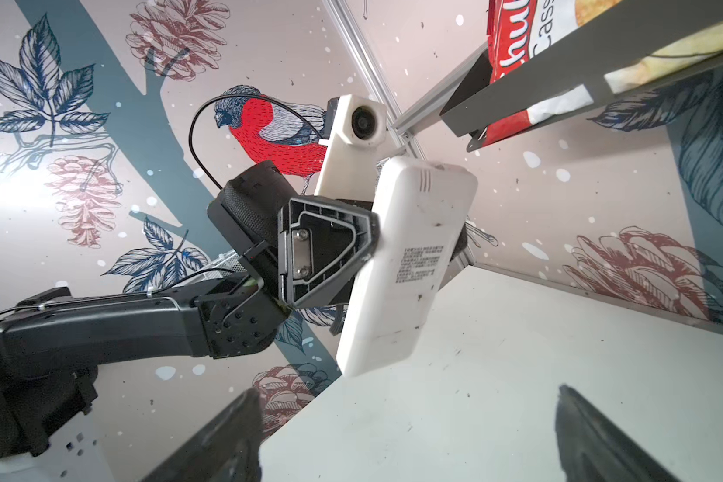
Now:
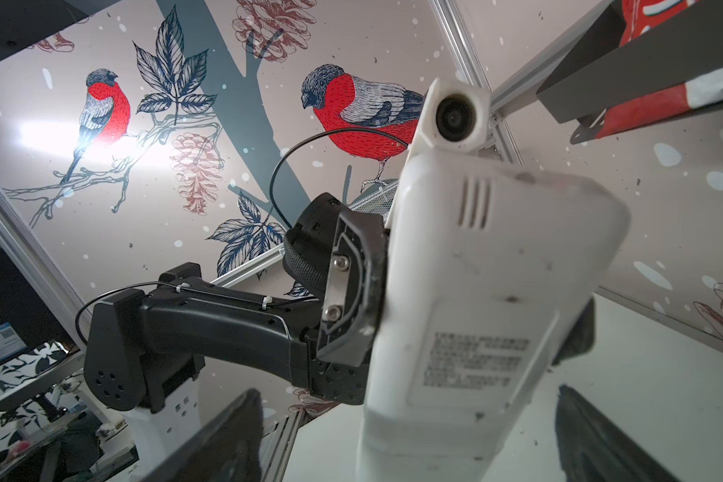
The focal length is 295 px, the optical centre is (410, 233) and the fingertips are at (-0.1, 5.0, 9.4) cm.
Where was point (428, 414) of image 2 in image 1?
[395, 302]
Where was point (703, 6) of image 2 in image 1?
[529, 64]
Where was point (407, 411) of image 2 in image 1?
[385, 302]
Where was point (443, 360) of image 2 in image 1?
[406, 264]
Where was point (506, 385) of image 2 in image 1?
[432, 274]
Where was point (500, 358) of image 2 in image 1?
[431, 258]
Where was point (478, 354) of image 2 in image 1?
[422, 258]
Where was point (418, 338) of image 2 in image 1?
[397, 254]
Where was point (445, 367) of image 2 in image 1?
[407, 269]
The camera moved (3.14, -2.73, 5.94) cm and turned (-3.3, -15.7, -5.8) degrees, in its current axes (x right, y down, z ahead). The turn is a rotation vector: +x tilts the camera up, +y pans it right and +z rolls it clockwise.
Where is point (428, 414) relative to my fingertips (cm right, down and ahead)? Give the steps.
In image 1: (395, 302)
Lens distortion: small
With the camera's turn undone = (395, 302) rotated by (3.3, 15.7, 5.8) degrees = (470, 288)
Disparity in y = 288 - 414 = -126 px
Pixels from centre = 288 - 233 = 55 px
Depth = (focal length · move down - pixels from centre · move ahead) / disparity = (295 · (-2.73) - 55 · 5.94) / (-126) = (-805.35 - 326.7) / (-126) = -1132.05 / (-126) = 9.0 cm
Right of the camera ≈ 0.5 cm
Down from the camera ≈ 5.2 cm
From the fingertips = (right, down, depth) - fingertips = (0.5, 5.2, 9.0) - (-0.1, 5.0, 9.4) = (0.6, 0.2, -0.4) cm
Between the fingers? yes
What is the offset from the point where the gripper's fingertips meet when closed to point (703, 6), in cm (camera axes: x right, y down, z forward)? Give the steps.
In image 1: (529, 64)
Lens distortion: small, but non-square pixels can throw off triangulation
Depth ≈ 13.9 cm
Right of the camera ≈ 13.9 cm
Down from the camera ≈ -10.1 cm
From the fingertips = (right, down, depth) - fingertips = (13.9, -10.1, 13.9) - (-0.1, 5.0, 9.4) = (14.0, -15.1, 4.5) cm
Between the fingers? no
